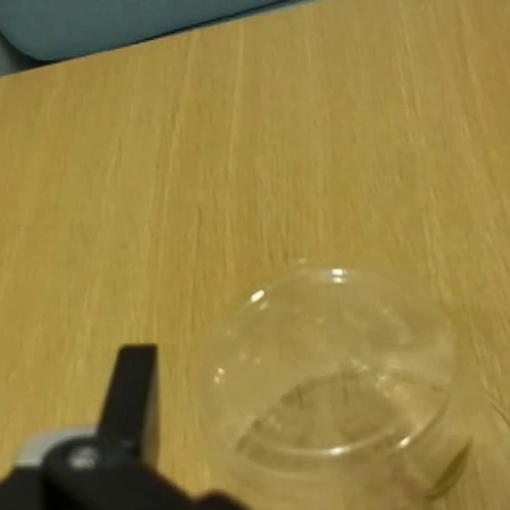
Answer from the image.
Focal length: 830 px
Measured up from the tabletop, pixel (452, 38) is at 0.0 centimetres.
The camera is 22.1 centimetres above the tabletop.
